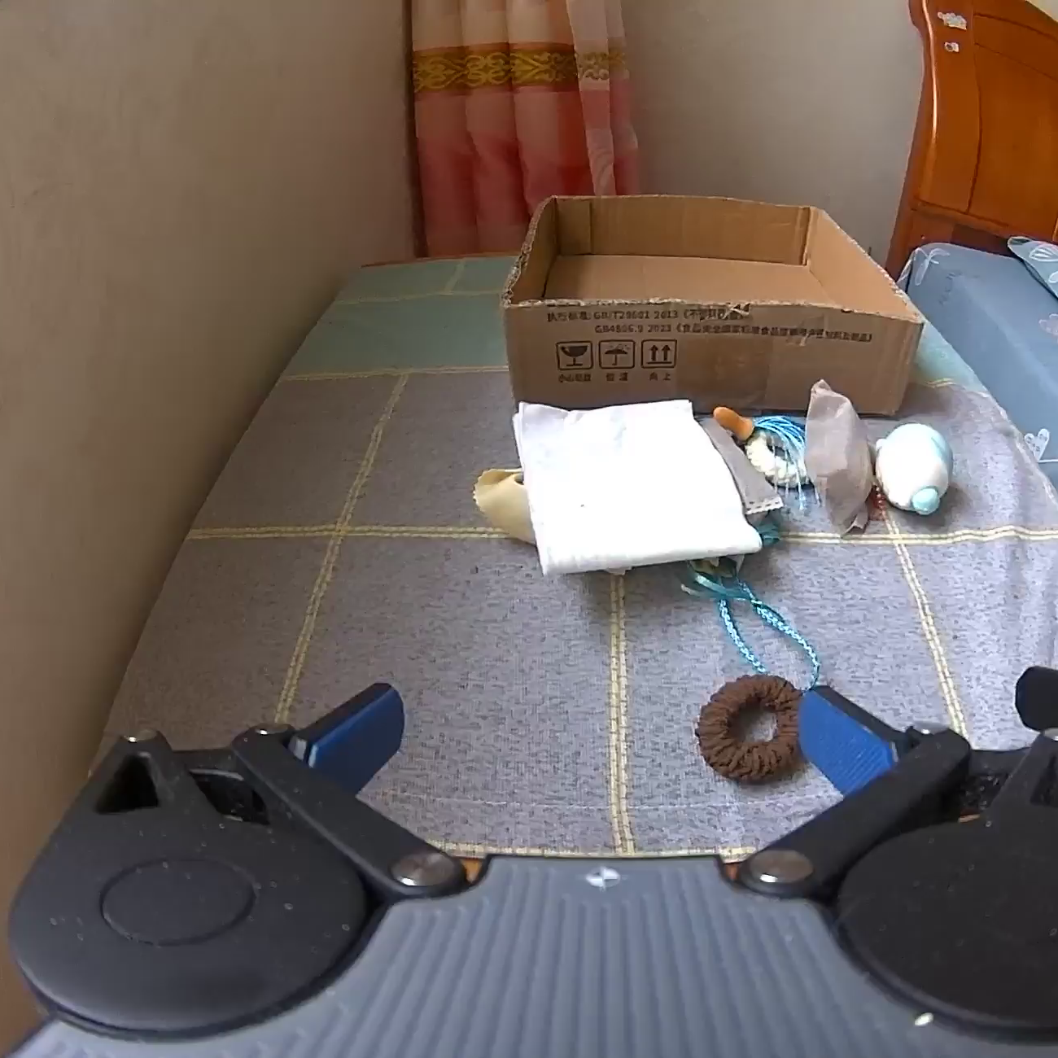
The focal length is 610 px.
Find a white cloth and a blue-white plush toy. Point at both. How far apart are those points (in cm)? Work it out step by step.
White cloth: at (629, 487), depth: about 27.9 cm
Blue-white plush toy: at (914, 461), depth: about 29.4 cm
Offset across the image: about 15.7 cm
Depth offset = 29.4 - 27.9 = 1.5 cm
Distance = sqrt(offset across the image^2 + depth offset^2) = sqrt(15.7^2 + 1.5^2) = 15.8 cm
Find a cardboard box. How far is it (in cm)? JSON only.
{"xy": [619, 328], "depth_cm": 32.3}
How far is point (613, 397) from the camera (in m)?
0.36
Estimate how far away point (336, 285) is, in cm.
53.3
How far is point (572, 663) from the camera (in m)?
0.26
